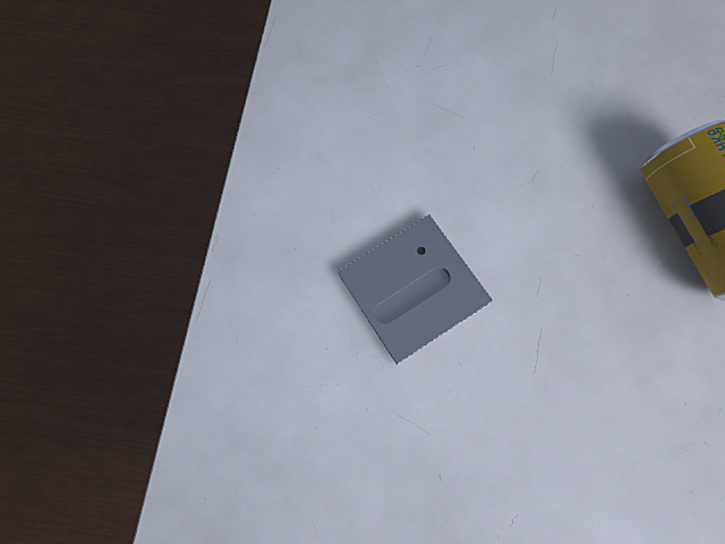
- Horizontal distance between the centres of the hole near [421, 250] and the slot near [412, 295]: 1.5 inches
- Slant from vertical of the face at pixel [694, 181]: 39 deg
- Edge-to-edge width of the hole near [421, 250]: 0.3 inches
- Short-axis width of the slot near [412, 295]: 0.7 inches
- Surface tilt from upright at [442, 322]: 90 deg
